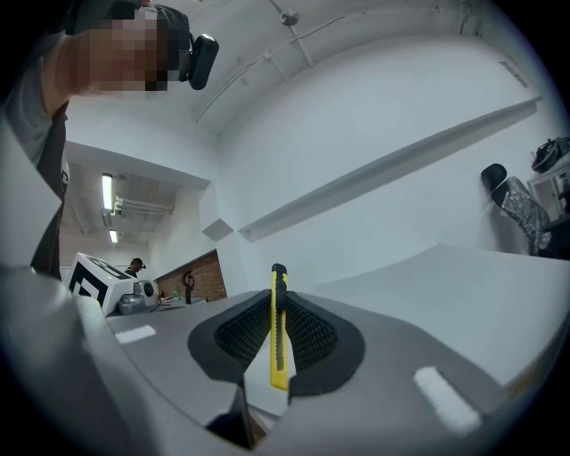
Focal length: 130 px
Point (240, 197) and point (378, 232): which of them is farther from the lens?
point (240, 197)
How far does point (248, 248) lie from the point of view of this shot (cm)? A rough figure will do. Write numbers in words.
one hundred forty-six centimetres
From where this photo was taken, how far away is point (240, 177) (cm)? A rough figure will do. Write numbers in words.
one hundred forty-five centimetres
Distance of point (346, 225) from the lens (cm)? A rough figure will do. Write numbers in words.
one hundred two centimetres
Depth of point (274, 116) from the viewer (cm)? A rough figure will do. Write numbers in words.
one hundred twenty-seven centimetres
